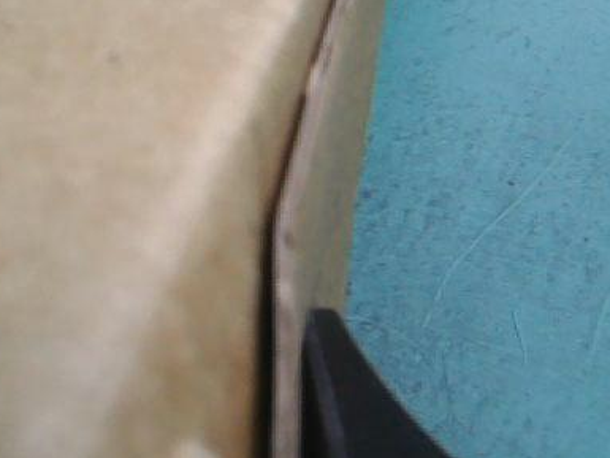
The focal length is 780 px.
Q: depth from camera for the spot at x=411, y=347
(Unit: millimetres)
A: approximately 257mm
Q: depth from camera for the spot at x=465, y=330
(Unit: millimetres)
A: approximately 260mm
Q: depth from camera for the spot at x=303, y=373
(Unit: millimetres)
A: approximately 101mm
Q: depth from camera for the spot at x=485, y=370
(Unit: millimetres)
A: approximately 253mm
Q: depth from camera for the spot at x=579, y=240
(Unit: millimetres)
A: approximately 276mm
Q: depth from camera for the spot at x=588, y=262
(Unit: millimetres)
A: approximately 272mm
